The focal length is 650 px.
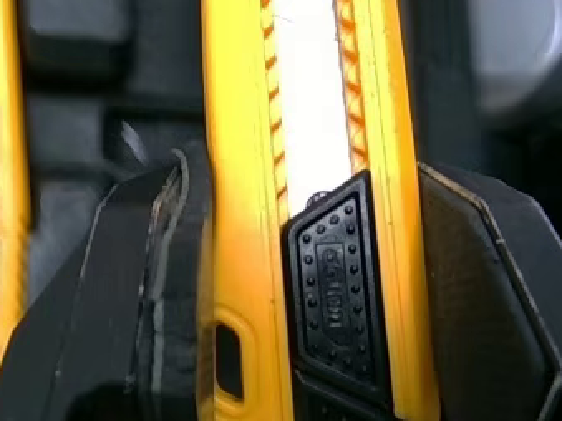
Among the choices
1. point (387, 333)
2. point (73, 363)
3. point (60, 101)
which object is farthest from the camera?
point (60, 101)

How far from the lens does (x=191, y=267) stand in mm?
69

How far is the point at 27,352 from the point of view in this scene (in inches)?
2.43

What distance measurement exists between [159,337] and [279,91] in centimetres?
5.2

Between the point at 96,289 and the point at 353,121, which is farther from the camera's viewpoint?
the point at 353,121

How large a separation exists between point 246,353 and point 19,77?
0.075 meters

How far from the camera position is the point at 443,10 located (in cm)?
16.8

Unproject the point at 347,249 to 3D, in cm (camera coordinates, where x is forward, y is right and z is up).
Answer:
(9.1, 0.9, -0.5)

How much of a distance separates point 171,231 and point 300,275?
2.4 centimetres

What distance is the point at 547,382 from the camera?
0.198ft

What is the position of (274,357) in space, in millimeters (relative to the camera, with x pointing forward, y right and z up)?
(92, -1, -21)

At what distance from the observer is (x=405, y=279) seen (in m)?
0.089

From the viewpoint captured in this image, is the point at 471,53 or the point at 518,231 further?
the point at 471,53

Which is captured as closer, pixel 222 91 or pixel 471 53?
pixel 222 91

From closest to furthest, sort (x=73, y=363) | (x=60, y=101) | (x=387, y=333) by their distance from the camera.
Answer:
(x=73, y=363)
(x=387, y=333)
(x=60, y=101)

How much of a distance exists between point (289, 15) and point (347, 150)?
0.026 metres

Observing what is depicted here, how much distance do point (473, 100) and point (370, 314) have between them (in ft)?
0.299

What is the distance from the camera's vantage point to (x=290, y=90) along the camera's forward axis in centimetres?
10.3

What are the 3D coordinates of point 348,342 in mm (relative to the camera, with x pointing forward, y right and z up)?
(89, 9, -18)

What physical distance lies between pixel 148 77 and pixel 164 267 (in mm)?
75

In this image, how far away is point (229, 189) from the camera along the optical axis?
9.8 cm

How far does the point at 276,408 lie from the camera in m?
0.091

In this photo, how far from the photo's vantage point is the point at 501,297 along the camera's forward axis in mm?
68
